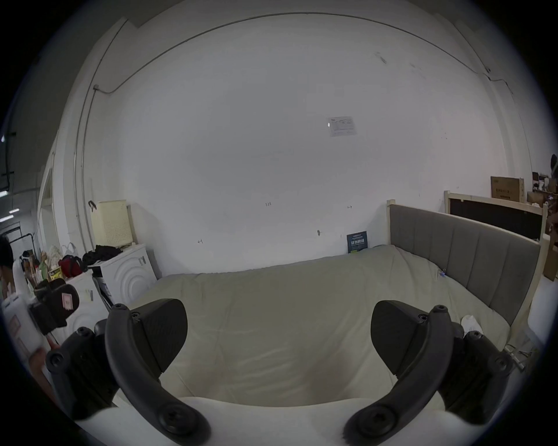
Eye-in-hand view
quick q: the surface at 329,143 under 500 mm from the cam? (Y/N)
N
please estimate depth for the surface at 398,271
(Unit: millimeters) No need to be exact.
About 720 mm.
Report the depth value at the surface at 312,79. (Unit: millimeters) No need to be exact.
The surface at 312,79 sits about 1014 mm away.
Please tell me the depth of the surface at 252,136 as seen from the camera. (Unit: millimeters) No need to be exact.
The depth is 1133 mm.
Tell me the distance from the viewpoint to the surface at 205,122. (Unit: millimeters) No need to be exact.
The camera is 1118 mm from the surface at 205,122.
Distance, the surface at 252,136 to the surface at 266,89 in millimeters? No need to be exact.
Somewhere around 441 mm.
